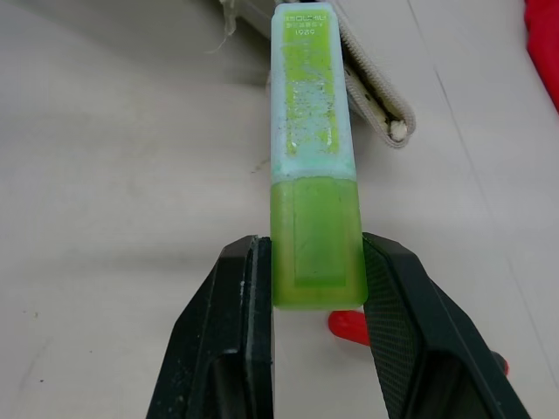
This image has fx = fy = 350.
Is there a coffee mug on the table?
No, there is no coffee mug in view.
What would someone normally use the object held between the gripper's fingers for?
Marking or highlighting text
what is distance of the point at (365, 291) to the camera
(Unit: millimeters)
Estimated at 85 millimeters.
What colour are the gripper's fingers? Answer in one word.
Black
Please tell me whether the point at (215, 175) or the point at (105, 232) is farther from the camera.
That would be the point at (215, 175).
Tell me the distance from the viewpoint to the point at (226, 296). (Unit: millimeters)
The camera is 66 millimeters from the point at (226, 296).
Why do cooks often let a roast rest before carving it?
Resting helps the meat hold on to its juices when it is cut.
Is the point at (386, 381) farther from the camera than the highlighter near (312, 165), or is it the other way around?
The highlighter near (312, 165) is more distant.
